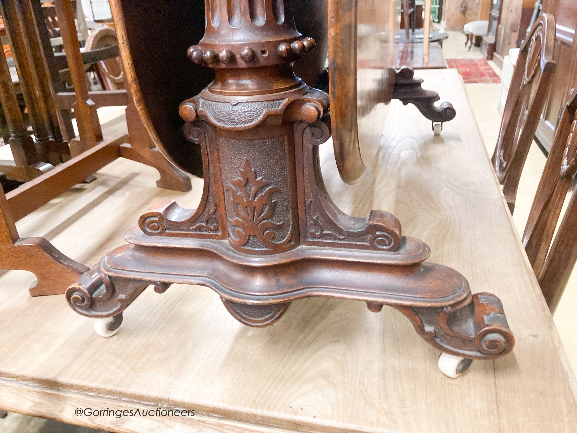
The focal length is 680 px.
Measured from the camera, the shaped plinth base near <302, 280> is 93 cm away.
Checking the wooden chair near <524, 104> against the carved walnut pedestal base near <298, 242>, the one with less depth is the carved walnut pedestal base.
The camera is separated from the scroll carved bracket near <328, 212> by 92 cm.
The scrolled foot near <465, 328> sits 90 cm from the camera.
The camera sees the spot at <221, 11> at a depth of 83 cm.
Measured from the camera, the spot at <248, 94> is 85 cm away.
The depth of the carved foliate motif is 91 cm.
